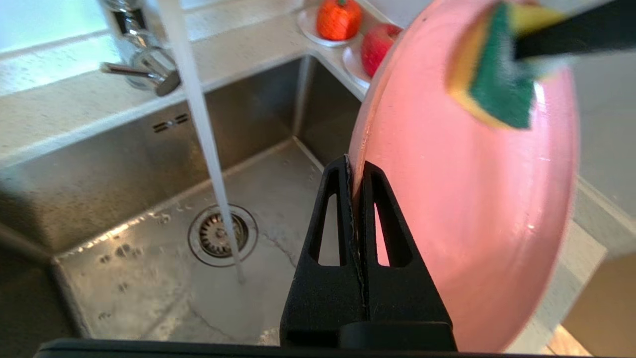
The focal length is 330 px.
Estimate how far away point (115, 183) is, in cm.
46.5
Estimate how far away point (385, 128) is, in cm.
15.4
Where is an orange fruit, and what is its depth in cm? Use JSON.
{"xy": [339, 19], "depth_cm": 53.0}
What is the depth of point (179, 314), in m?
0.49
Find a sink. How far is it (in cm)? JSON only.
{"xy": [149, 209], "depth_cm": 55.8}
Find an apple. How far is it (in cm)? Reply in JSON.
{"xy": [377, 45], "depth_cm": 49.4}
